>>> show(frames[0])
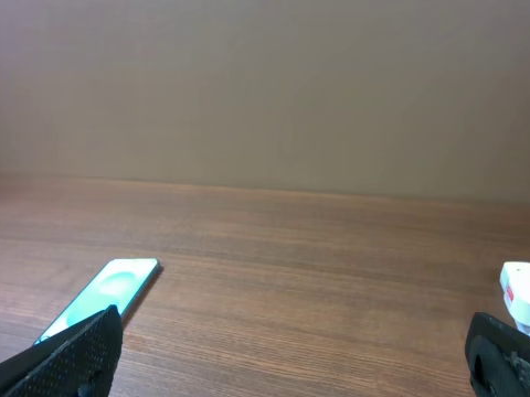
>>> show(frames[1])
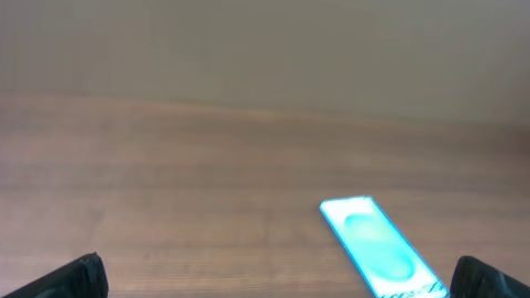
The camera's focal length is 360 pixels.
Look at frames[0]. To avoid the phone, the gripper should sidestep right.
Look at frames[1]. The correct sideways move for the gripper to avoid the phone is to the left.
